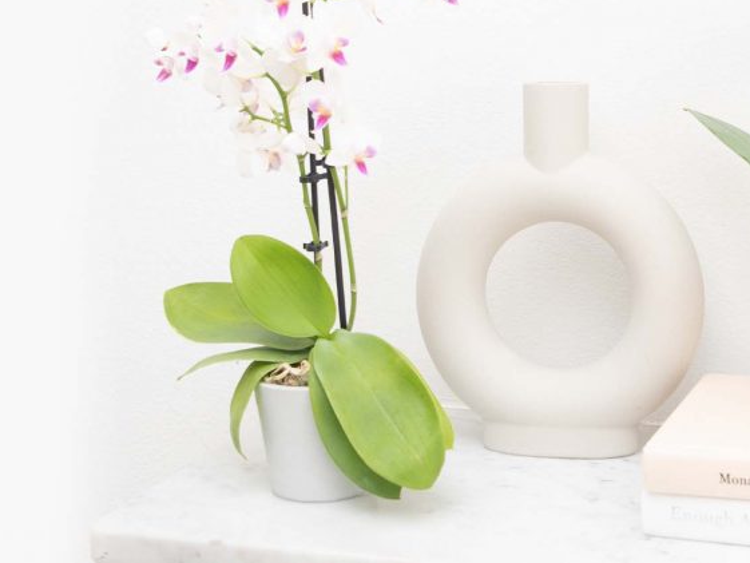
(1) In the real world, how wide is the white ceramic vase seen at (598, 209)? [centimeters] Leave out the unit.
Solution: 15.3
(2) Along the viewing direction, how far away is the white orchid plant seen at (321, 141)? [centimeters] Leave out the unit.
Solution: 106.3
